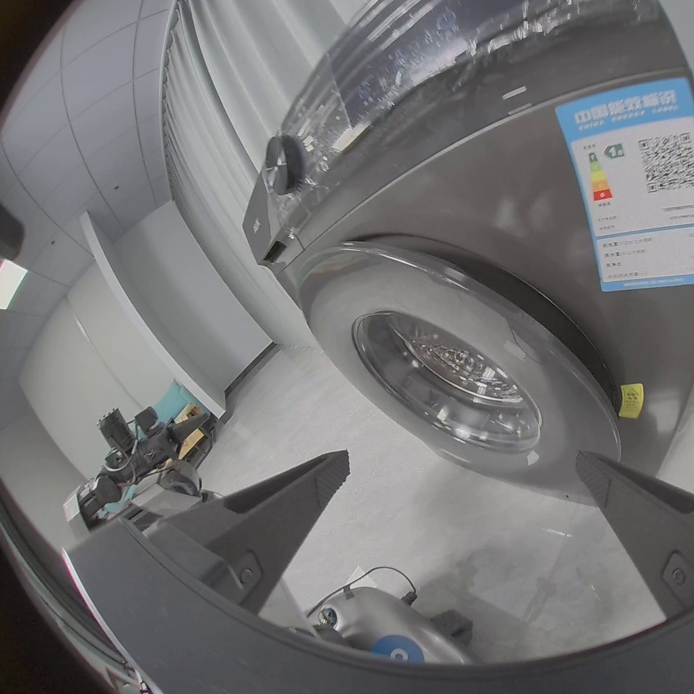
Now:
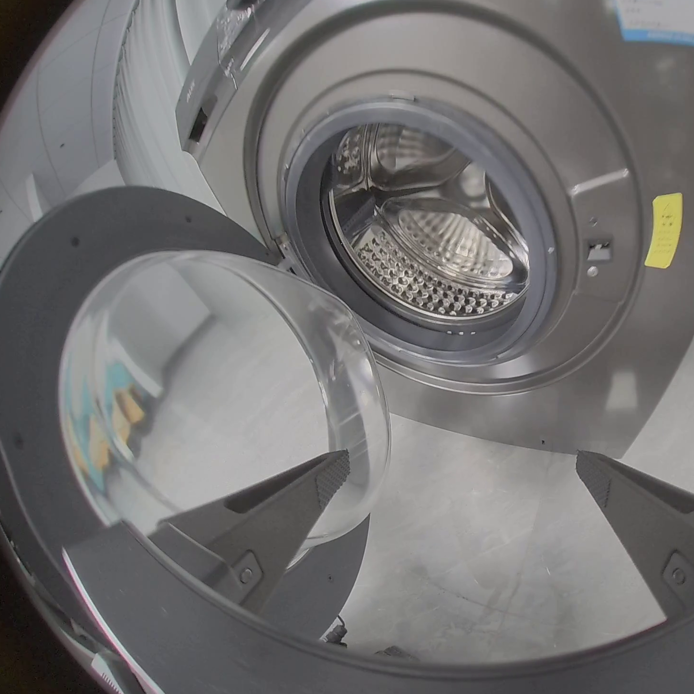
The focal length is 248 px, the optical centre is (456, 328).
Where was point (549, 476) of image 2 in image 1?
[573, 524]
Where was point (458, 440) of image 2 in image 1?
[499, 485]
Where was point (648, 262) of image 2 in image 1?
[621, 414]
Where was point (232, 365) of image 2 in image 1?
[296, 397]
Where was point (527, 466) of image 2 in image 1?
[555, 513]
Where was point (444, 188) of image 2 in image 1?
hidden
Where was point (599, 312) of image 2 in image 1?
[591, 433]
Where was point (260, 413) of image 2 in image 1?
[324, 445]
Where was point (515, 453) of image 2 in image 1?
[546, 501]
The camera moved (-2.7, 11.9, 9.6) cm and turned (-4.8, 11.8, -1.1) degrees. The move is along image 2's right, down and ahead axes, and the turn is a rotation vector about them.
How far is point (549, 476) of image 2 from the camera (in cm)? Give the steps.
In image 1: (573, 524)
Lens distortion: too large to triangulate
Depth ~ 45.5 cm
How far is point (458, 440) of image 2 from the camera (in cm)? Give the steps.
In image 1: (499, 485)
Lens distortion: too large to triangulate
Depth ~ 58.1 cm
